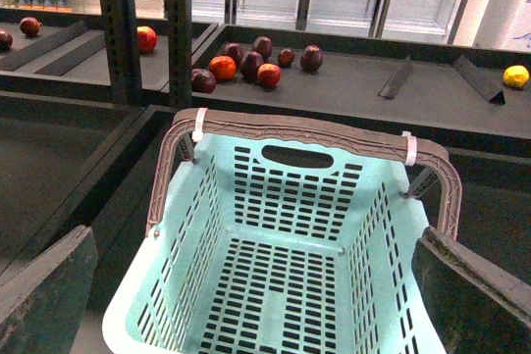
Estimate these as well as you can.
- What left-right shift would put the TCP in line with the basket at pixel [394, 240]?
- Right by 7.5 inches
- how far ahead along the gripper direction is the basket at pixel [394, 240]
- About 9.9 inches
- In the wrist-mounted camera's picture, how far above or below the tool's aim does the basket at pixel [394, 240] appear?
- Down by 9.1 inches
